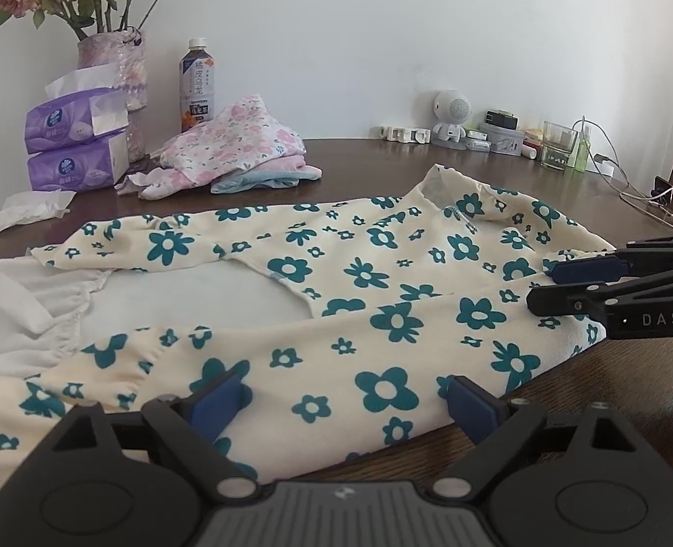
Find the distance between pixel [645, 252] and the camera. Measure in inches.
About 7.0 in.
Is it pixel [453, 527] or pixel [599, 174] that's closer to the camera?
Pixel [453, 527].
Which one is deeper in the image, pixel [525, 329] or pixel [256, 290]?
Pixel [256, 290].
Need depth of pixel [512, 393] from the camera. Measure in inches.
About 6.4 in.
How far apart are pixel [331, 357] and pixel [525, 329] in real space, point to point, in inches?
About 4.4 in.
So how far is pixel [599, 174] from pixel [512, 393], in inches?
About 37.4 in.
